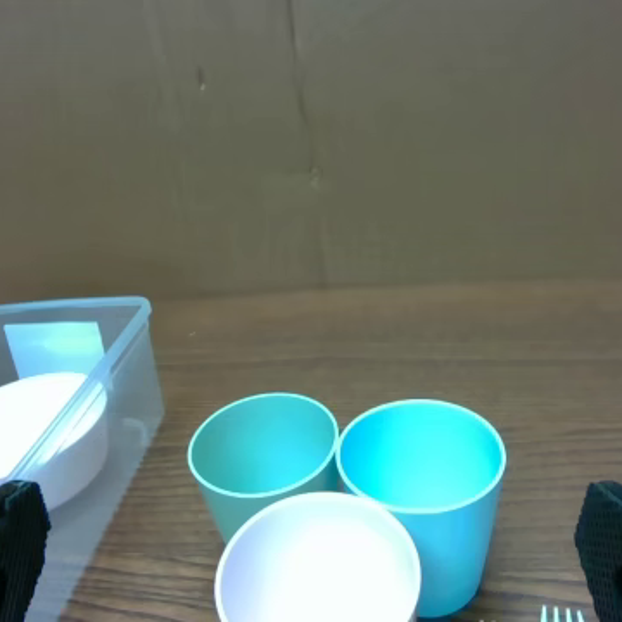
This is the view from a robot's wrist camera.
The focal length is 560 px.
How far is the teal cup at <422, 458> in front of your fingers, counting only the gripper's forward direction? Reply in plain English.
The teal cup at <422, 458> lies ahead of the gripper tips, along the gripper axis, by 16.5cm.
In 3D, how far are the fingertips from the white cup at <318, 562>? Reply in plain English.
The distance from the fingertips to the white cup at <318, 562> is 14.4cm.
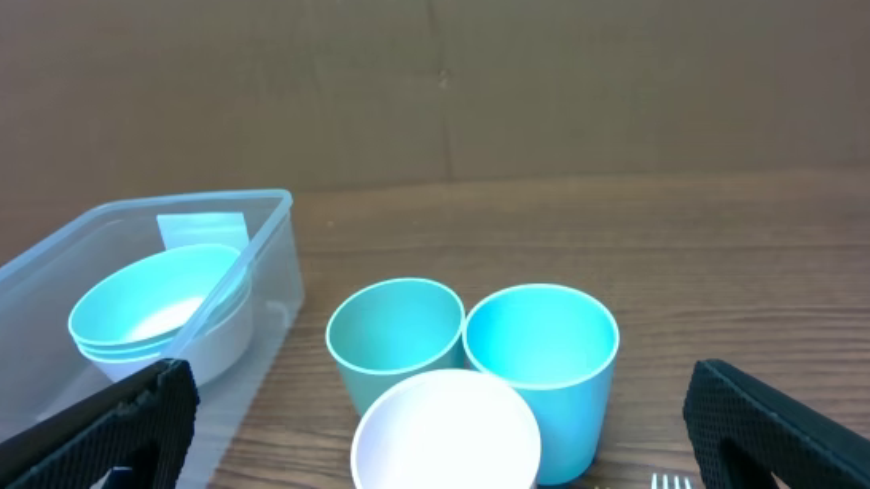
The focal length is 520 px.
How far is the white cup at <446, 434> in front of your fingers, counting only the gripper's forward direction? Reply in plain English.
The white cup at <446, 434> lies ahead of the gripper tips, along the gripper axis, by 8.9cm.
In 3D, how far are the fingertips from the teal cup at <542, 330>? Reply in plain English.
The distance from the fingertips to the teal cup at <542, 330> is 21.3cm.
